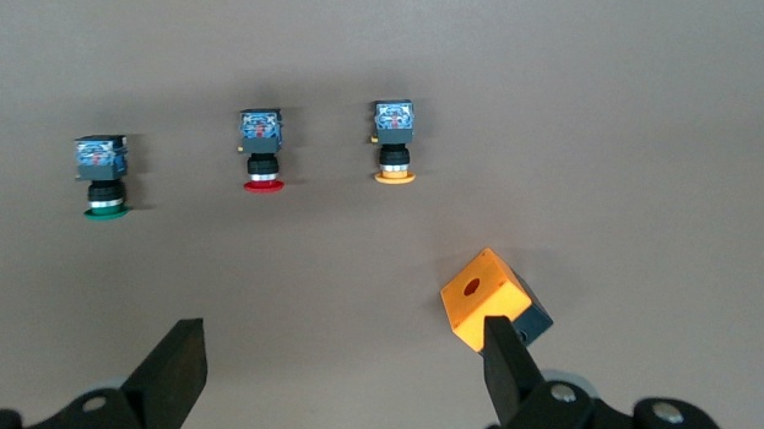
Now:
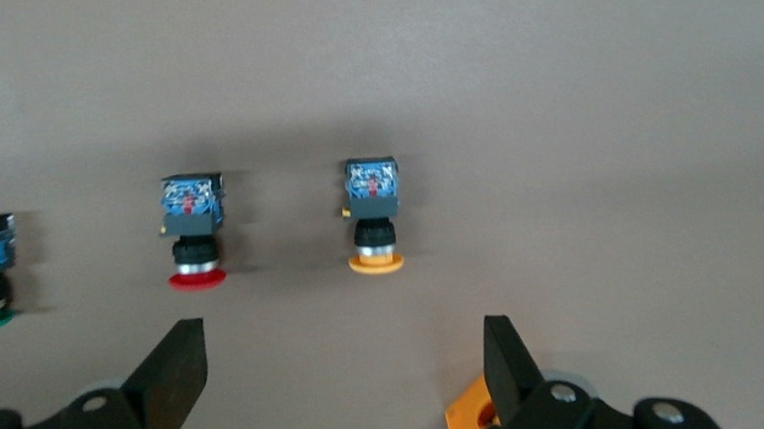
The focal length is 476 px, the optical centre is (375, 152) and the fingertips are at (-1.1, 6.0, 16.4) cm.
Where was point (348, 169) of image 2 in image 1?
[377, 108]
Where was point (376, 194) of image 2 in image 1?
[397, 126]
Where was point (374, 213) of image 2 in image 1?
[395, 140]
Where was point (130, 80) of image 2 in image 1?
[213, 37]
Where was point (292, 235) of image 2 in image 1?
[332, 156]
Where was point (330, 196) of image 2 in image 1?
[362, 128]
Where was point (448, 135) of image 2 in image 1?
[451, 84]
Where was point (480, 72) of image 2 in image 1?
[478, 37]
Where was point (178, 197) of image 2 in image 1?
[252, 125]
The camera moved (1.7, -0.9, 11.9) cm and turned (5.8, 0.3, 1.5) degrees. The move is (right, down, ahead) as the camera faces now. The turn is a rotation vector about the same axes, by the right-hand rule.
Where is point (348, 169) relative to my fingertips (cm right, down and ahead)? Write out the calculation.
Same point in image 1: (377, 108)
Lens distortion: small
With the camera's turn undone = (377, 108) rotated by (-5.8, -0.3, -1.5) degrees = (374, 156)
Shift in x = 374 - 348 = 26 px
Pixels from centre = 374 - 375 = -1 px
Depth = (focal length * move right - pixels from centre * move ahead) / shift = (476 * 1.7 - (-1) * 11.9) / 26 = (809.2 - (-11.9)) / 26 = 821.1 / 26 = 31.6 cm
Right of the camera = (x - centre x) * depth / focal length = (348 - 375) * 31.6 / 476 = -1.8 cm
Down from the camera = (y - centre y) * depth / focal length = (169 - 152) * 31.6 / 476 = 1.1 cm
Offset = (right, down, depth) - fingertips = (-1.8, 1.1, 31.6) - (-1.1, 6.0, 16.4) = (-0.7, -4.9, 15.2) cm
Between the fingers? no
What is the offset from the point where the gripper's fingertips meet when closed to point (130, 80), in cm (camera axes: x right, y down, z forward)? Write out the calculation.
Same point in image 1: (213, 37)
Lens distortion: small
With the camera's turn undone = (213, 37) rotated by (-5.8, -0.3, -1.5) degrees = (211, 91)
Shift in x = 211 - 130 = 81 px
Pixels from centre = 211 - 375 = -164 px
Depth = (focal length * move right - pixels from centre * move ahead) / shift = (476 * 1.7 - (-164) * 11.9) / 81 = (809.2 - (-1951.6)) / 81 = 2760.8 / 81 = 34.1 cm
Right of the camera ≈ -17.7 cm
Down from the camera ≈ -5.2 cm
Offset = (right, down, depth) - fingertips = (-17.7, -5.2, 34.1) - (-1.1, 6.0, 16.4) = (-16.6, -11.2, 17.7) cm
Between the fingers? no
